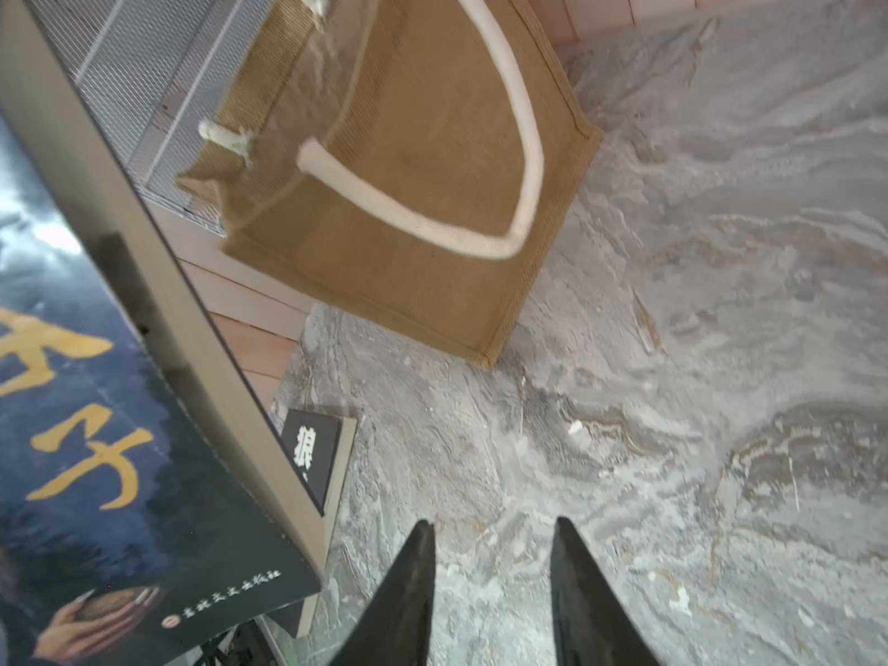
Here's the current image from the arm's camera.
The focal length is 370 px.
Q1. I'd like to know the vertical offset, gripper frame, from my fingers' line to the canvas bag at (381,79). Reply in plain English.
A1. Moving 11.1 centimetres up aligns it.

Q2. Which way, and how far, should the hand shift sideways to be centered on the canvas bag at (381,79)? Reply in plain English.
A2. Best guess: 6.6 centimetres to the left.

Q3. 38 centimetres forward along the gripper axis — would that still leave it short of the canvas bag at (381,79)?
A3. No

